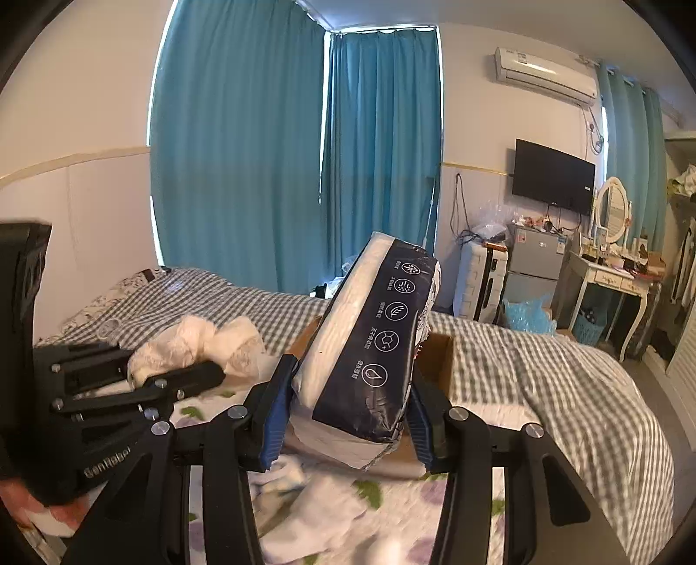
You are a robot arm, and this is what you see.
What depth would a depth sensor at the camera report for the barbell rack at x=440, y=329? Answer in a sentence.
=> I can't see the barbell rack here.
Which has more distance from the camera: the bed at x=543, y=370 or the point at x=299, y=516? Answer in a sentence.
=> The bed at x=543, y=370, it's more distant.
